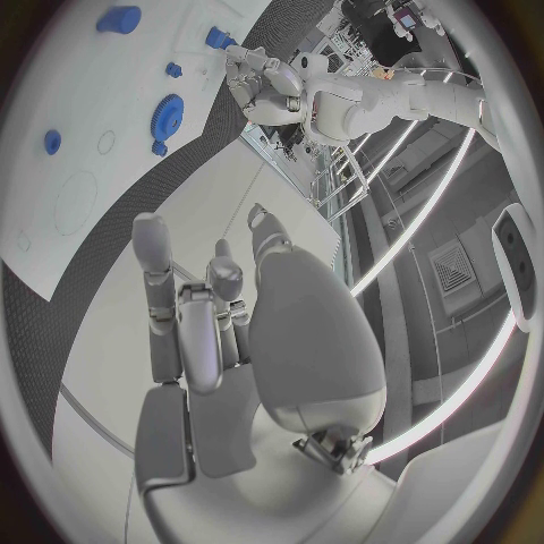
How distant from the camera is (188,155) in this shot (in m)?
0.26

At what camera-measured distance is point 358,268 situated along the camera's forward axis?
234.4 cm

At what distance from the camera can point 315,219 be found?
1.05 meters

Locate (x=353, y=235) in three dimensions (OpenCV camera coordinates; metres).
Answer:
(1.615, -0.558, 2.581)

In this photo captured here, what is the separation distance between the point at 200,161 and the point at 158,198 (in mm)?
148

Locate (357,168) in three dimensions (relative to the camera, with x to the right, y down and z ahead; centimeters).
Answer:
(73.5, -67.6, 100.9)

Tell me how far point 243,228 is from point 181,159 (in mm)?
818

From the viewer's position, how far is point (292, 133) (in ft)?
4.38

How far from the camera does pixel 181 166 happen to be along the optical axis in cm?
26.2

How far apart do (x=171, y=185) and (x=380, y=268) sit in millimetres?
2002

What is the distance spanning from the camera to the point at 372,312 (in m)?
2.02

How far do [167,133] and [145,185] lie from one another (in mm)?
111

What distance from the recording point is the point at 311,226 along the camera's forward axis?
3.455 feet

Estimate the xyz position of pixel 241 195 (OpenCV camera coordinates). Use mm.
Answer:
(-183, -454, 1072)

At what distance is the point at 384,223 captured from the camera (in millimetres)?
2225

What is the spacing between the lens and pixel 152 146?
0.421 ft
